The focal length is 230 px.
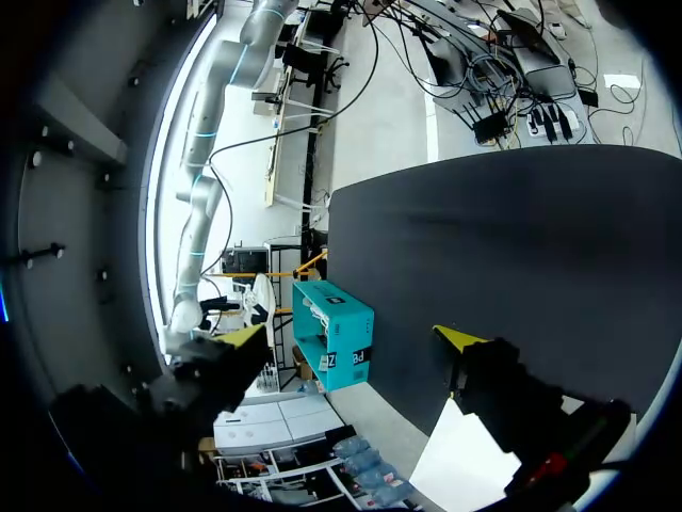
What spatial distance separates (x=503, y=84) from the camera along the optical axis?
66.6 cm

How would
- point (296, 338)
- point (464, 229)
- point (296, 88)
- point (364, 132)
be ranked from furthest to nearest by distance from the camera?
point (296, 88)
point (364, 132)
point (296, 338)
point (464, 229)

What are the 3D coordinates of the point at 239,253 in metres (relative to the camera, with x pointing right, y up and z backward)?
(-1.445, -0.066, -2.708)

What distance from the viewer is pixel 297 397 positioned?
2976mm

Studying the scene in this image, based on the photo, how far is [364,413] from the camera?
209.3 centimetres

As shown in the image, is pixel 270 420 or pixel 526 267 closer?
pixel 526 267

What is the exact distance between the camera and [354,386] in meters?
2.31

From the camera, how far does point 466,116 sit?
37.78 inches

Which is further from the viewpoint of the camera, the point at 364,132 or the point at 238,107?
the point at 238,107

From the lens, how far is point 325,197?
9.860ft

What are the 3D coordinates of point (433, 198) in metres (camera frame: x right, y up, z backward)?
(0.190, 0.112, -0.475)

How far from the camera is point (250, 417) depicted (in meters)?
2.32

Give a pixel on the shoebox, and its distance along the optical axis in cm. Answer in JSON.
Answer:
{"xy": [336, 336], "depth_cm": 61.8}

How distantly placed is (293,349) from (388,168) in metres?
3.25

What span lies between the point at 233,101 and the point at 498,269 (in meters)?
4.03

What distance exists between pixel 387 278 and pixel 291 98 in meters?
3.80

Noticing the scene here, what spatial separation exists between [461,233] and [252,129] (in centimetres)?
361.2

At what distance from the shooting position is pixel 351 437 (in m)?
2.11
